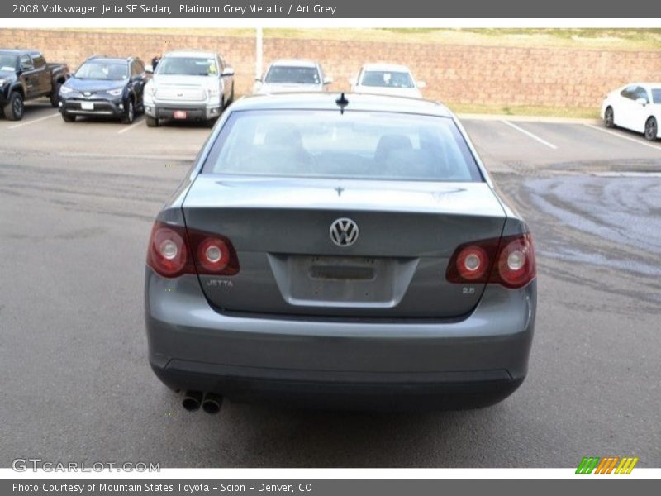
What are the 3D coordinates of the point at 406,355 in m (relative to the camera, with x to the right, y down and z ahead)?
(0.32, 0.46, 3.09)

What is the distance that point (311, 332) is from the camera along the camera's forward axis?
3.08 meters

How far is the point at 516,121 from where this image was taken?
23.2 meters

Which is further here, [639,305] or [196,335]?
[639,305]

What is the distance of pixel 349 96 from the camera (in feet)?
15.8

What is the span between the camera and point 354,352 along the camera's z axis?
3.08m

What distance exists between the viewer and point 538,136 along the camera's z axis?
19.3 metres

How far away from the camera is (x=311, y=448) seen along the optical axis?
367cm

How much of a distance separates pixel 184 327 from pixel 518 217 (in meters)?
1.58

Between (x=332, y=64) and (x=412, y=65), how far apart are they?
3102mm

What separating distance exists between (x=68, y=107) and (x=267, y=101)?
47.7 feet

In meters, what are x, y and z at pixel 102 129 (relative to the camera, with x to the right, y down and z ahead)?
(-5.47, -2.85, 17.44)

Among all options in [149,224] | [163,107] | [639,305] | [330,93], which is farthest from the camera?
[163,107]

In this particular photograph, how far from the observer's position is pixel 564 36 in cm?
4209

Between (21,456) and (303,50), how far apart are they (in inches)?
1023

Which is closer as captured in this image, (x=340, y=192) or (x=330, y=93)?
(x=340, y=192)

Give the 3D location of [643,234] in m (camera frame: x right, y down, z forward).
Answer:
(3.66, -0.16, 8.48)

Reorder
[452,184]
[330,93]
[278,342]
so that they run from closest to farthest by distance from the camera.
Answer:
1. [278,342]
2. [452,184]
3. [330,93]

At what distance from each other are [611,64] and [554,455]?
90.7 ft

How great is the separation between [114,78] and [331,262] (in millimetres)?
17302

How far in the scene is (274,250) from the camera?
3.10 m

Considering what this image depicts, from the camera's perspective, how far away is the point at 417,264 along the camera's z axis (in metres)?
3.12
